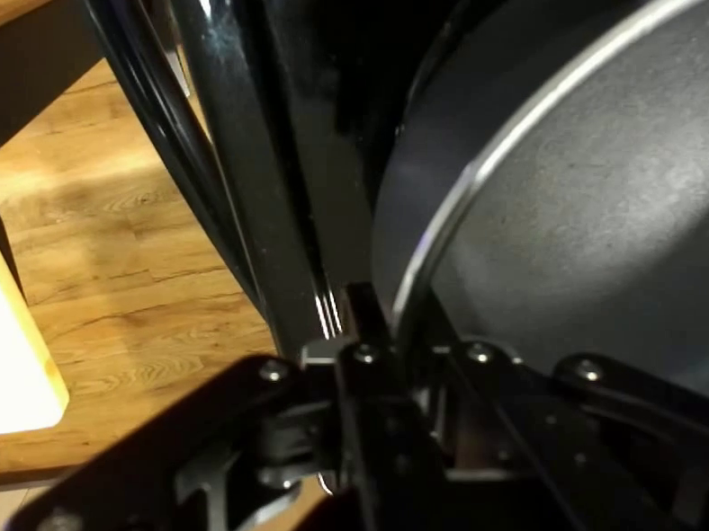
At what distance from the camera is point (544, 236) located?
22.3 centimetres

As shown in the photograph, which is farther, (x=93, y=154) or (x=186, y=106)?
(x=93, y=154)

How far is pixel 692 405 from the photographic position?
11.9 cm

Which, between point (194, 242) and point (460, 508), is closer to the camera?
point (460, 508)

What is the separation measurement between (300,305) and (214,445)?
0.164 metres

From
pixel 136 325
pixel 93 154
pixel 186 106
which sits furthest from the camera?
pixel 136 325

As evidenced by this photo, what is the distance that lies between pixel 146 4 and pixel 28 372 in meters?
0.258

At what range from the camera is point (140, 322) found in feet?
4.515

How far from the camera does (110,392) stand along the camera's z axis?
4.862ft

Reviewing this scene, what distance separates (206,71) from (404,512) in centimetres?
17.2

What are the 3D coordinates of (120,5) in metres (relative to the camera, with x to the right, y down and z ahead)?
(-0.101, -0.112, 0.274)

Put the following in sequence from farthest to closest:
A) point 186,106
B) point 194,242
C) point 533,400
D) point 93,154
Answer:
point 194,242, point 93,154, point 186,106, point 533,400

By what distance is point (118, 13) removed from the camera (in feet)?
0.901

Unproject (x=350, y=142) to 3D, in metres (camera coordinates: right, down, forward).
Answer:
(-0.002, -0.043, 0.232)

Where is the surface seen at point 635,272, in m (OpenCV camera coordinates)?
(0.094, 0.002, 0.237)

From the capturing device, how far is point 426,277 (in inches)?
5.56

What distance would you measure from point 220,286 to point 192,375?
0.845 ft

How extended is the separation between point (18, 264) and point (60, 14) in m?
0.815

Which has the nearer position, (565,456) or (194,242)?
(565,456)

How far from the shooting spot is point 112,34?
0.905 feet

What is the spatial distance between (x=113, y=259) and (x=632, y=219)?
47.65 inches

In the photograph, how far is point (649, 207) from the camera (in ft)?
0.737

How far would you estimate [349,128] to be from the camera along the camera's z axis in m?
0.230
